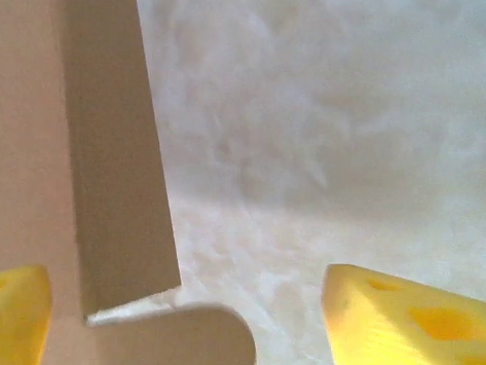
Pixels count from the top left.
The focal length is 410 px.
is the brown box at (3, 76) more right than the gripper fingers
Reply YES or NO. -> NO
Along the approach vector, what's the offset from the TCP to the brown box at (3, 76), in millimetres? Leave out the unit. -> 75
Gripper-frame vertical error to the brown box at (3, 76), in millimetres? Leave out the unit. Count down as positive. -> -26
